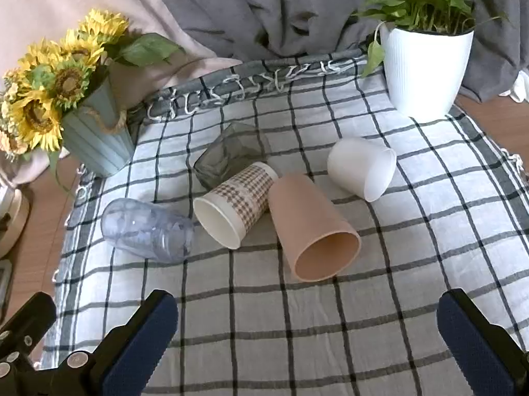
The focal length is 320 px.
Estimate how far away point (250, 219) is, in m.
0.354
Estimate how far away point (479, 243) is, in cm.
33.3
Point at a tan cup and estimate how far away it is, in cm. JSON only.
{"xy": [320, 255], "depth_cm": 34.6}
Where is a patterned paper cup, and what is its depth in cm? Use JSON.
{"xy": [234, 206], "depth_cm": 33.8}
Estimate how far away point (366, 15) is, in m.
0.363
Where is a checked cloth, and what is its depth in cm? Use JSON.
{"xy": [280, 378], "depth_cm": 27.8}
